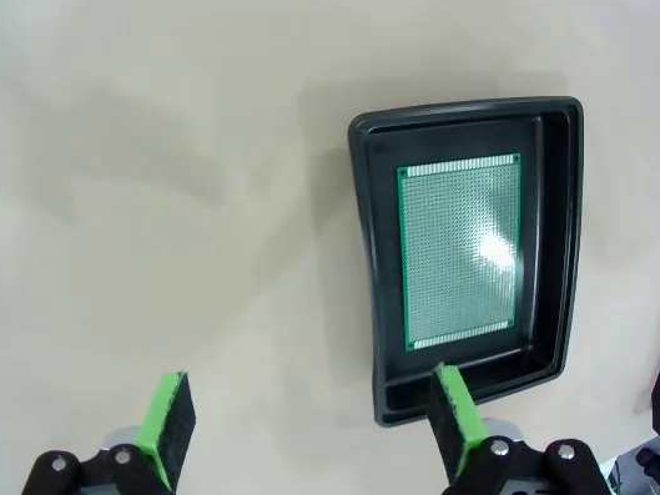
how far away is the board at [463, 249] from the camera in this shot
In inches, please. It's roughly 10.6 in from the lens.
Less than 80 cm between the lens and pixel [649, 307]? yes
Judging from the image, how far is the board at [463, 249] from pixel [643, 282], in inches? My estimate is 7.3 in.
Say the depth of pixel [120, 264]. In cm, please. 24.1 cm, roughly.
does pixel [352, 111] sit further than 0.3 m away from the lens no
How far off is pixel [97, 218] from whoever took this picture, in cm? Close to 23.0 cm.
